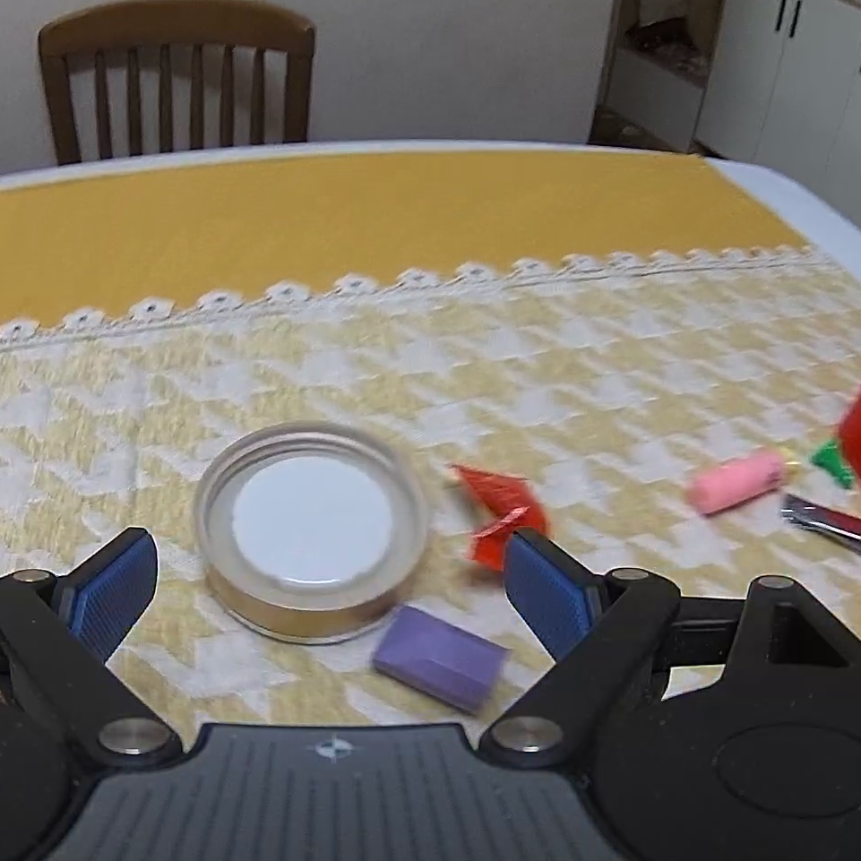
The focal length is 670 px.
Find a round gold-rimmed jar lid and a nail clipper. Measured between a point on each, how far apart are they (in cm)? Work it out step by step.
Round gold-rimmed jar lid: pixel (310, 540), depth ≈ 20.7 cm
Nail clipper: pixel (832, 522), depth ≈ 22.9 cm
Offset across the image ≈ 22.7 cm
Depth offset = 22.9 − 20.7 = 2.2 cm
Distance = √(offset across the image² + depth offset²) = √(22.7² + 2.2²) = 22.8 cm
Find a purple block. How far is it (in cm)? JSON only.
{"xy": [440, 657], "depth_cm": 18.4}
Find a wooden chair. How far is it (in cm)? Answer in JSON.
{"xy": [177, 24], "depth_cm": 90.3}
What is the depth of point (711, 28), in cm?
233.4
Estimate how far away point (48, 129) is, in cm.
101.9
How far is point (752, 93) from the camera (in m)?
1.969
